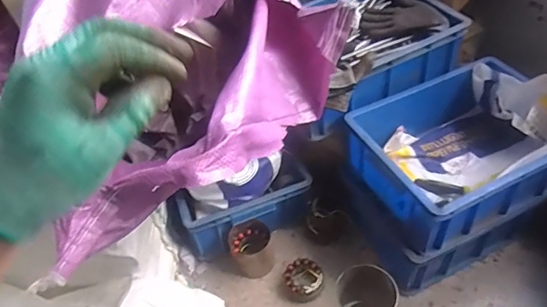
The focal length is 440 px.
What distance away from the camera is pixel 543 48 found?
1.172m

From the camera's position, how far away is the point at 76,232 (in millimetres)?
395

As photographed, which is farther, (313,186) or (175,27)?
(313,186)

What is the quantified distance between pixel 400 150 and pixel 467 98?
232 mm

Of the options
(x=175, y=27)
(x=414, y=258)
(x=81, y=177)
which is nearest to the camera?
(x=81, y=177)

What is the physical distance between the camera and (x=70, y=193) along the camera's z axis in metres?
0.274

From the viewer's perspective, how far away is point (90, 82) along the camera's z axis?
256mm

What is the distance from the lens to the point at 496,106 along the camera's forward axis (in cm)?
95.5

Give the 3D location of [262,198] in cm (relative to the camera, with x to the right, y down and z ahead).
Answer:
(-2.5, 9.8, 95.9)

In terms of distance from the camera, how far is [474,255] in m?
0.961

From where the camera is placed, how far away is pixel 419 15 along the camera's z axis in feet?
3.093

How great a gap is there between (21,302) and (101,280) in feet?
0.379

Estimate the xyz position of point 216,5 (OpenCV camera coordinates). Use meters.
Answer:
(-0.071, -0.184, 0.546)

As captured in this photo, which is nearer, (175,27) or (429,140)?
(175,27)

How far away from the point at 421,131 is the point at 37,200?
91.6 centimetres

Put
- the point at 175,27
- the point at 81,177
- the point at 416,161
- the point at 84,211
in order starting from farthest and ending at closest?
1. the point at 416,161
2. the point at 175,27
3. the point at 84,211
4. the point at 81,177

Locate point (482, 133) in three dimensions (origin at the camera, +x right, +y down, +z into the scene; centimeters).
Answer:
(48.3, -4.6, 101.8)

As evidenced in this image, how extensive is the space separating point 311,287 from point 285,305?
73 millimetres

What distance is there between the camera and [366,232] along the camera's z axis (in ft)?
3.265

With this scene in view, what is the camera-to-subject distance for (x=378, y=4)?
3.522 feet

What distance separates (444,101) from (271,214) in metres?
0.474

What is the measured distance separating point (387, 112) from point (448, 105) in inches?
7.20

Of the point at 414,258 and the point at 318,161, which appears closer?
the point at 414,258
